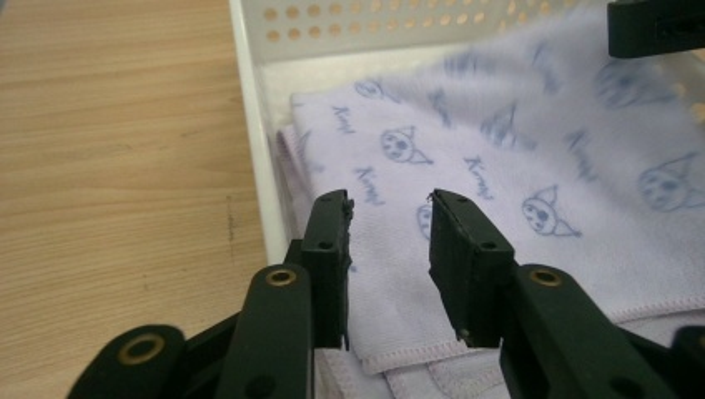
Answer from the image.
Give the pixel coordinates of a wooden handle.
not in frame
Give the pixel coordinates of any basket wall.
(253, 132)
What's the camera's distance to the spot at (345, 72) (mm)? Just the number.
271
Estimate the camera's range to the cloth at (514, 150). [mm] Just the number.
202
Which of the spot at (371, 215) and the spot at (389, 152) is at the greater distance from the camera?
spot at (389, 152)
